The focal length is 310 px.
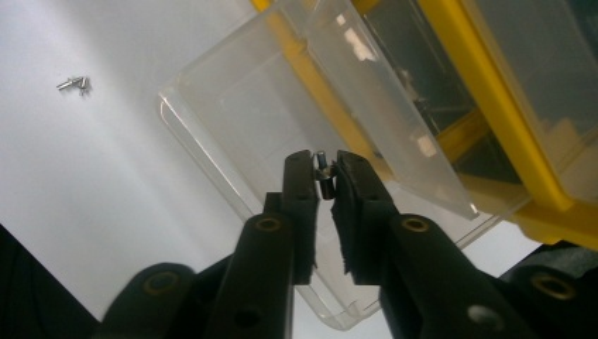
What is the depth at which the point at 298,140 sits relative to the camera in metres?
0.31

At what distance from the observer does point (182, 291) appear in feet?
0.18

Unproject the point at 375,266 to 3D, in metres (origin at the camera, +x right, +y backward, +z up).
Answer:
(0.021, -0.083, -0.026)

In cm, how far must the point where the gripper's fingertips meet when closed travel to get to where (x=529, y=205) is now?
8.5

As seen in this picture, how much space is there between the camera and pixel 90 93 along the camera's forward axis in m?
0.28

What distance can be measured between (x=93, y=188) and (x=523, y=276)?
0.33 metres

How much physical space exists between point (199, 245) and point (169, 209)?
0.05 metres

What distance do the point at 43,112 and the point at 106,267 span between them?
15.6 cm

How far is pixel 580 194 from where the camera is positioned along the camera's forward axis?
10.6 cm

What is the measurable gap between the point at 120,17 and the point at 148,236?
8.08 inches

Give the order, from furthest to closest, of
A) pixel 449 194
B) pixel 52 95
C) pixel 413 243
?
pixel 52 95, pixel 449 194, pixel 413 243

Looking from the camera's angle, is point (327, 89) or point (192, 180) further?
point (192, 180)

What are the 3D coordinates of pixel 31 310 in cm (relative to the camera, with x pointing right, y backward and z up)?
(-31.3, -35.9, -16.4)

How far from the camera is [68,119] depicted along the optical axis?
278 mm

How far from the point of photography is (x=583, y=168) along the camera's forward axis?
0.10m

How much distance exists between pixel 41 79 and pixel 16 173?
0.290ft

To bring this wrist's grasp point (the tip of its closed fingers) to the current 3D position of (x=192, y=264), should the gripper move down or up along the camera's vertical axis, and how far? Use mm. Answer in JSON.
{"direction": "down", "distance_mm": 88}

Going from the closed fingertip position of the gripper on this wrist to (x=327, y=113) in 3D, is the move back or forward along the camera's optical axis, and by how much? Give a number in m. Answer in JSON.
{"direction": "forward", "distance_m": 0.177}

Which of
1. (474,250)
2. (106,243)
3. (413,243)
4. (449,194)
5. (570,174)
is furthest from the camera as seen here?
(474,250)

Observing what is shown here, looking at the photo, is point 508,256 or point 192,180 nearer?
point 192,180

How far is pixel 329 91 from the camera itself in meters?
0.28

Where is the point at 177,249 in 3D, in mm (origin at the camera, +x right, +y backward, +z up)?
(-122, -308, -80)

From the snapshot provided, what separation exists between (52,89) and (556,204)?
1.195ft

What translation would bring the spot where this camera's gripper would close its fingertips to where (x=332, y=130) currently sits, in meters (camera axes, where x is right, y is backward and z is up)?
(0.026, -0.201, 0.049)

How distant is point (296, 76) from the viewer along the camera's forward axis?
0.30 metres

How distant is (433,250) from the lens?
64mm
